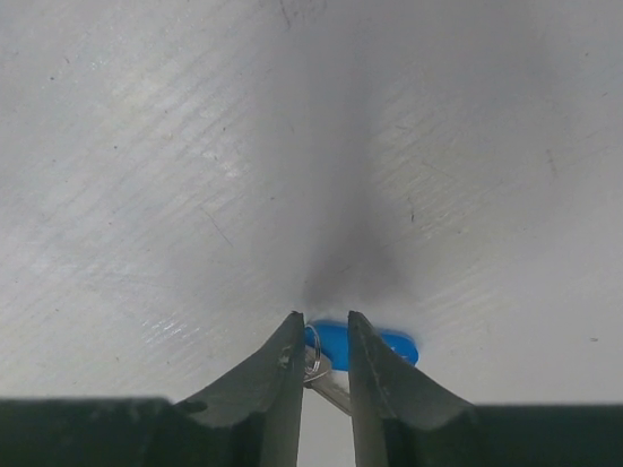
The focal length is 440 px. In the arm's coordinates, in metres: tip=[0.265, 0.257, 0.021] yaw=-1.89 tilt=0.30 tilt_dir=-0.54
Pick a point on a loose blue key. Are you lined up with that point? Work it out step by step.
Loose blue key: pixel (334, 346)
Where the gripper would land: (323, 304)
Offset right in the image ≈ 0.004 m
Offset up in the image ≈ -0.018 m
Image right, in the arm's axes = (cos(yaw), sin(yaw)) = (cos(-1.89), sin(-1.89)) = (-0.314, -0.949)
Image up, in the arm's axes = (-sin(yaw), cos(yaw)) = (0.949, -0.314)
Move = offset right × image right + offset up × image up = 0.004 × (-0.314, -0.949) + (-0.018) × (0.949, -0.314) = (-0.018, 0.002) m
Goal = tip + move = (0.265, 0.257) + (-0.018, 0.002) = (0.247, 0.259) m
Distance to move = √((-0.018)² + 0.002²) = 0.018 m
Lined up (within 0.02 m)? 0.018 < 0.02, so yes
